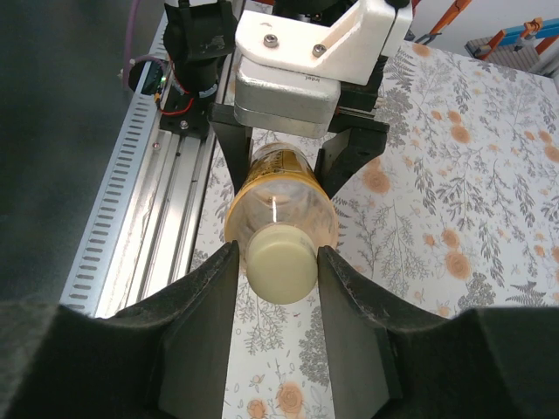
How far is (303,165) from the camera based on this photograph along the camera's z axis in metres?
0.213

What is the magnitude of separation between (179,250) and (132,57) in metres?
0.339

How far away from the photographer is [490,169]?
607 millimetres

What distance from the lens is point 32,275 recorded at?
383mm

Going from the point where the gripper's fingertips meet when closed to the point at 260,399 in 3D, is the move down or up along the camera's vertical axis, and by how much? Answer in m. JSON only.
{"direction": "down", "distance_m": 0.193}

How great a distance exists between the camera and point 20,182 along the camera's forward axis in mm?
425

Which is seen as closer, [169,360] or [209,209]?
[169,360]

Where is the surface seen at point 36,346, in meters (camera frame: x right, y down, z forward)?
(-0.023, 0.013, 0.032)

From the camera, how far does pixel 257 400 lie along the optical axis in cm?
37.7

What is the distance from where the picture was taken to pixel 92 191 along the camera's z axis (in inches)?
17.28

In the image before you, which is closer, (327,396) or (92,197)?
(327,396)

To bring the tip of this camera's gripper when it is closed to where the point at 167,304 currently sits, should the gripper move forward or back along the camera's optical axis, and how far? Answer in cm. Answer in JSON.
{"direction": "back", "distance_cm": 6.7}

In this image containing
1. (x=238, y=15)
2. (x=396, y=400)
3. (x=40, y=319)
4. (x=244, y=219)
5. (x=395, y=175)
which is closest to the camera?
(x=40, y=319)

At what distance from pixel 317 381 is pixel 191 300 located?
1.201 feet

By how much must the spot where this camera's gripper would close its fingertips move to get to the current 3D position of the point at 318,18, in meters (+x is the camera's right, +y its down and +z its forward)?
(0.024, -0.132, 0.053)

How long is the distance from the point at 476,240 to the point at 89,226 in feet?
1.813

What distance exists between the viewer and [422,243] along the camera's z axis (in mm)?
509

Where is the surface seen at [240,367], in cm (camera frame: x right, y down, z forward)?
(-4.6, 18.0, 38.7)

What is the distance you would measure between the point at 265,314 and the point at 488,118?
1.902 ft

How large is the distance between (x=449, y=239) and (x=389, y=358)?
530mm

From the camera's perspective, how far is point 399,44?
0.403ft

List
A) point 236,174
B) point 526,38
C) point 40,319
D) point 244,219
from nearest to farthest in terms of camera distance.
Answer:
point 40,319, point 244,219, point 236,174, point 526,38

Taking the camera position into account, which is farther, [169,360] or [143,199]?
[143,199]

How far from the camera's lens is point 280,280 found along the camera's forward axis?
0.141 metres

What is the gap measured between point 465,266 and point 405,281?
4.16 inches

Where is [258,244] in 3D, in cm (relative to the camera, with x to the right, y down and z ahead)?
(-0.9, 1.5, 14.0)

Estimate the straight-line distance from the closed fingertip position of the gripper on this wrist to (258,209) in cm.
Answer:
2.7
